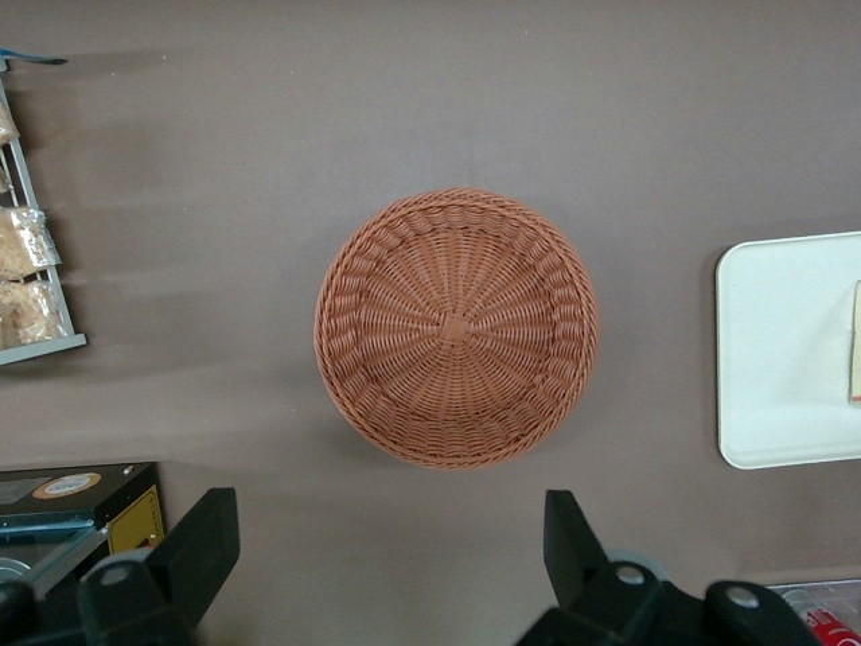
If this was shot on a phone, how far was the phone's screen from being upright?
About 82°
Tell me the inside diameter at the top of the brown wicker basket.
About 27 cm
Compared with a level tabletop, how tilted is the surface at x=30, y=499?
About 87°
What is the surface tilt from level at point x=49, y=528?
About 21°
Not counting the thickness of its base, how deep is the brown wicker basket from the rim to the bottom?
About 4 cm
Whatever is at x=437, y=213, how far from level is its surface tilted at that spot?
About 60°
